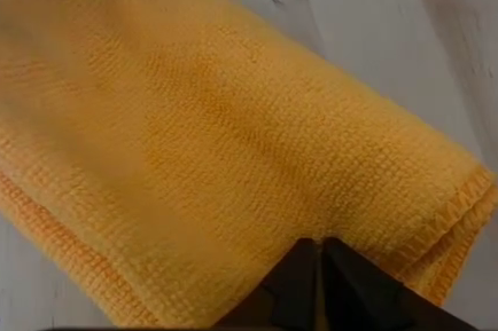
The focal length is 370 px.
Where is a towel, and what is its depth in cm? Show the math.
Pixel: (171, 146)
Edges: (96, 300), (269, 26)
Size in the image = sqrt((269 - 96)**2 + (300 - 26)**2) = 324 px
Physical size ~ 9.5 cm
Depth = focal length * physical size / size in the image = 370 * 9.5 / 324 = 10.8 cm
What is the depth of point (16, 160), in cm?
10.3
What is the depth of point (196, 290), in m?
0.095
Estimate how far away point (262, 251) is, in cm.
10.3
